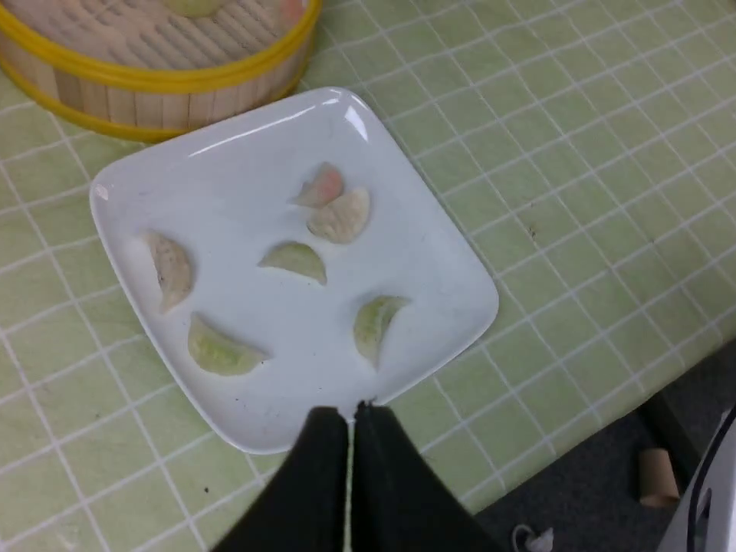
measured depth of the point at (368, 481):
92 mm
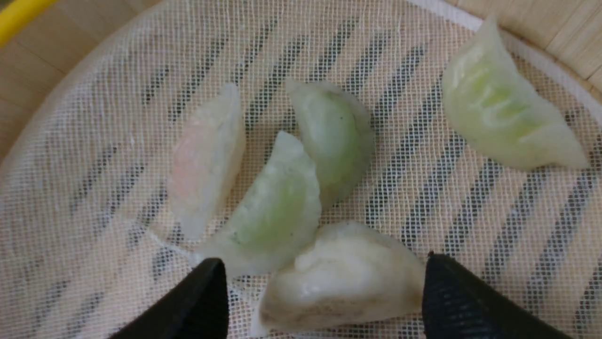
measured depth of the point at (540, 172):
133 mm
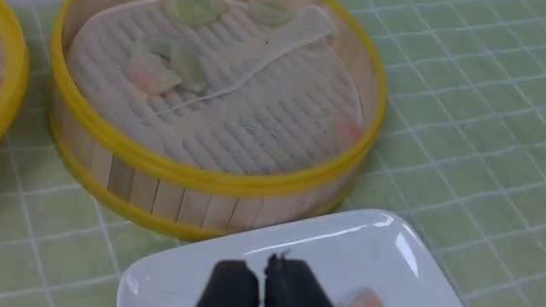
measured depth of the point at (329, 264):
558 mm
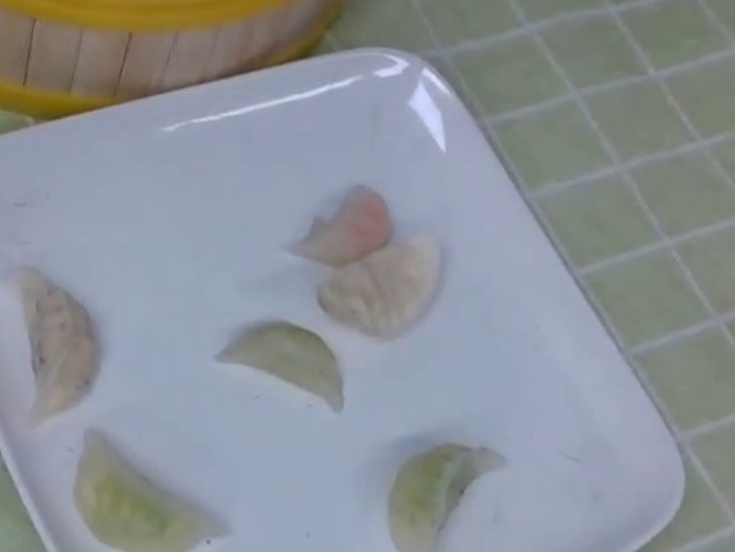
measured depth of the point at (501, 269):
567 mm
